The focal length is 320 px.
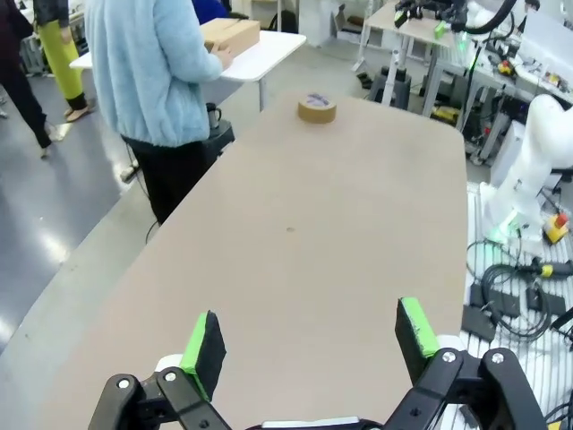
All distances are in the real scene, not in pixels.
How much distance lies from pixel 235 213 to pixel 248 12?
378.0 cm

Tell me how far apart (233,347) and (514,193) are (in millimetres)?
798

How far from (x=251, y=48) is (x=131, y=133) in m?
0.734

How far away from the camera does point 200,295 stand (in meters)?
0.528

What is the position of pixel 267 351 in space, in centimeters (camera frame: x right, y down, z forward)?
(-2.5, 20.4, 46.8)

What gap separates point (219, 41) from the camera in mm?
1121

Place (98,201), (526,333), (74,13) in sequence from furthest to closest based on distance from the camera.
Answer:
(74,13)
(98,201)
(526,333)

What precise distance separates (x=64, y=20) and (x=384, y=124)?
2.688 meters

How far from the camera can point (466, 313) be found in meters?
0.643

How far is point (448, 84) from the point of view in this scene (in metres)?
2.376

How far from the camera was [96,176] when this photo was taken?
2043 millimetres

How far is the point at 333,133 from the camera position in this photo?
2.753 feet

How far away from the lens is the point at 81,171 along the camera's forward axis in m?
2.078

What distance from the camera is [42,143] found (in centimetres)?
213.4

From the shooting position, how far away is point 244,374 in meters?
0.443

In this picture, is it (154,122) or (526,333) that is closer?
(526,333)

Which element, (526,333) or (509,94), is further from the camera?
(509,94)

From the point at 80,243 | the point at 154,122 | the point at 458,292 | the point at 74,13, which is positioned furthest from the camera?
the point at 74,13

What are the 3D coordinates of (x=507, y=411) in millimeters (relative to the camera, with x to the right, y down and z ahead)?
(62, 53, 62)

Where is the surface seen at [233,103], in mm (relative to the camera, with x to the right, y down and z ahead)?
(-435, -988, 2644)

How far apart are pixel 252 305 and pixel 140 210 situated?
1569 millimetres

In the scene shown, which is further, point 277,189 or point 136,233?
point 136,233

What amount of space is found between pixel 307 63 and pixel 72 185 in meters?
2.722
